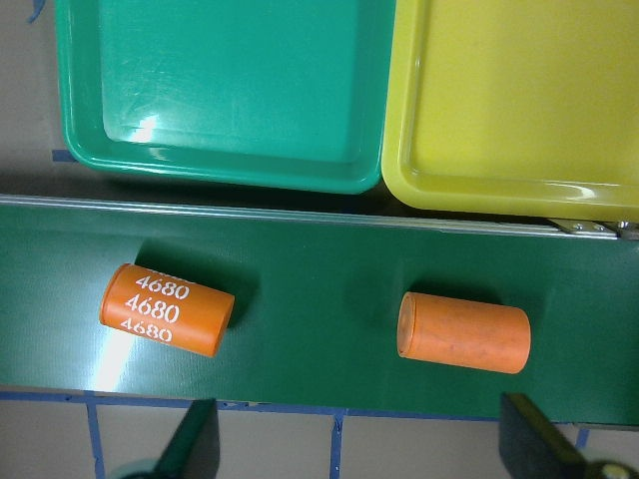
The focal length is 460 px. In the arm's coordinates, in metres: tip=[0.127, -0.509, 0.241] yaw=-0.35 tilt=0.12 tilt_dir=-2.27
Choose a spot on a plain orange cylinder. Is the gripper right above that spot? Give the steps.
Plain orange cylinder: pixel (442, 329)
Spot straight below the gripper: (348, 266)
Gap right in the picture ≈ 0.063 m
Gap up in the picture ≈ -0.038 m
Picture right, in the arm's axes = (cos(yaw), sin(yaw)) = (cos(-0.35), sin(-0.35)) = (0.939, -0.343)
Picture up, in the arm's axes = (-sin(yaw), cos(yaw)) = (0.343, 0.939)
Move = gap right × picture right + gap up × picture up = 0.063 × (0.939, -0.343) + (-0.038) × (0.343, 0.939) = (0.046, -0.057) m
Goal = tip + move = (0.127, -0.509) + (0.046, -0.057) = (0.173, -0.566) m
Distance to move = √(0.046² + (-0.057)²) = 0.073 m
Lined up (within 0.02 m)? 0.073 ≥ 0.02, so no
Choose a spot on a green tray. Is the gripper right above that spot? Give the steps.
Green tray: pixel (247, 92)
Spot straight below the gripper: (348, 266)
Gap right in the picture ≈ -0.077 m
Gap up in the picture ≈ 0.126 m
Picture right, in the arm's axes = (cos(yaw), sin(yaw)) = (cos(-0.35), sin(-0.35)) = (0.939, -0.343)
Picture up, in the arm's axes = (-sin(yaw), cos(yaw)) = (0.343, 0.939)
Move = gap right × picture right + gap up × picture up = -0.077 × (0.939, -0.343) + 0.126 × (0.343, 0.939) = (-0.029, 0.145) m
Goal = tip + move = (0.127, -0.509) + (-0.029, 0.145) = (0.098, -0.364) m
Distance to move = √((-0.029)² + 0.145²) = 0.148 m
Lined up (within 0.02 m)? 0.148 ≥ 0.02, so no
